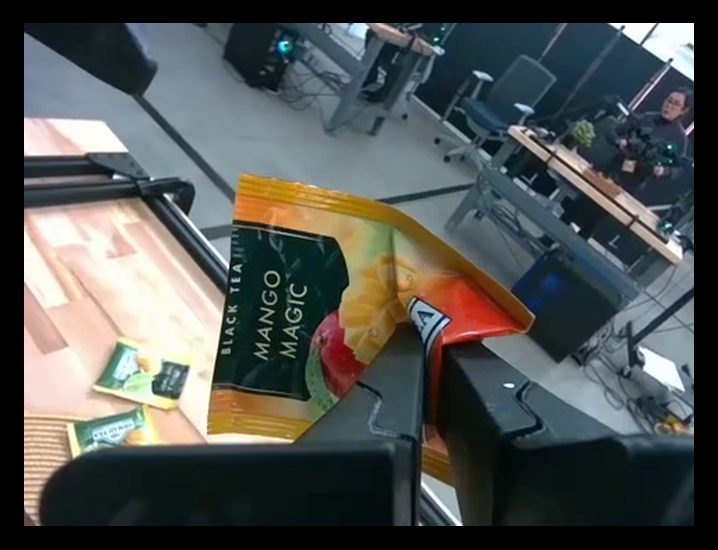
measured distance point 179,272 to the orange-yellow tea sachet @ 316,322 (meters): 0.54
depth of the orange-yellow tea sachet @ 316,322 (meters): 0.11
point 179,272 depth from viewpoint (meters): 0.60
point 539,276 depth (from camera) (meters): 2.53
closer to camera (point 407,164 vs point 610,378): point 610,378
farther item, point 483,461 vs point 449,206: point 449,206
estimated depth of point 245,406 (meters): 0.11
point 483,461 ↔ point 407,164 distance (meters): 3.81
